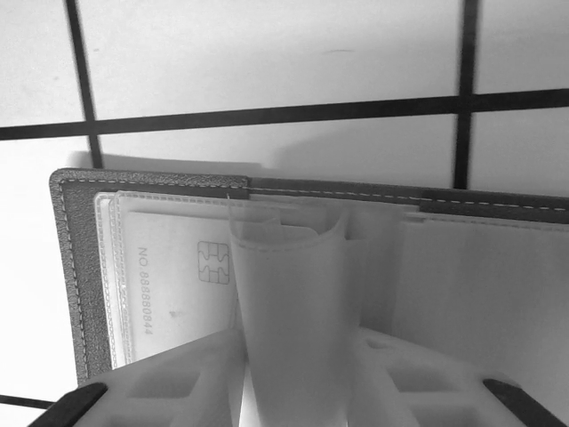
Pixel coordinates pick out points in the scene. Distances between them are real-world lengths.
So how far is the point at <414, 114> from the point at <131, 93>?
7.5 cm
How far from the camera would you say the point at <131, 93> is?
9.6 cm
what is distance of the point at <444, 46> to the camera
7.8 cm
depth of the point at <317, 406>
8.4 cm
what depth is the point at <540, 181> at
8.0 cm
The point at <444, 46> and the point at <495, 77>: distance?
1.3 cm
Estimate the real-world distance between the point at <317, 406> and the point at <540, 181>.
7.4 cm
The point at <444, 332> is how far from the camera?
8.9 cm
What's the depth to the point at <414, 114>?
8.3 cm
